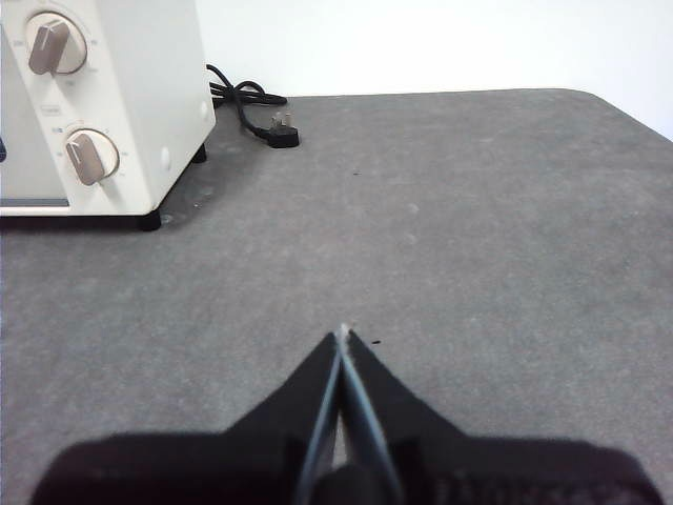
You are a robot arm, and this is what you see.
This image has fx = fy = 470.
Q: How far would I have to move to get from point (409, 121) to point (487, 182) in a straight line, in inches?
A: 7.7 in
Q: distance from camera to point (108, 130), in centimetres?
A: 33.1 cm
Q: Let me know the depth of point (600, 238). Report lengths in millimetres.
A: 389 mm
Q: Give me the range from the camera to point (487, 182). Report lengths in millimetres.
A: 477 mm
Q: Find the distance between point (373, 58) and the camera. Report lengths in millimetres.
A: 709 mm
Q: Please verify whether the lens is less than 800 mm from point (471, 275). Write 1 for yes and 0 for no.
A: 1
